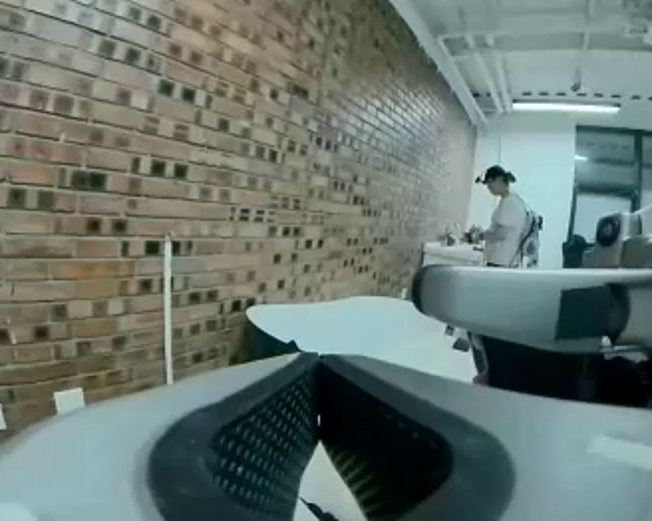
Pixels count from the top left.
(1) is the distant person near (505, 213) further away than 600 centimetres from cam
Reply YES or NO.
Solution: NO
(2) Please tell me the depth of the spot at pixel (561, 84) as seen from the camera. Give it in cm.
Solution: 262.6 centimetres
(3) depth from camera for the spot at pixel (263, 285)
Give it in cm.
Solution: 123.6 centimetres
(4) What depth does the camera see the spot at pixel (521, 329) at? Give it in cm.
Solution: 10.0 centimetres
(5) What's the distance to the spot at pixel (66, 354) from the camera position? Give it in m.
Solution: 0.688 metres
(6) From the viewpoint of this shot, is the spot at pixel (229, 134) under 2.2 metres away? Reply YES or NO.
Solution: YES
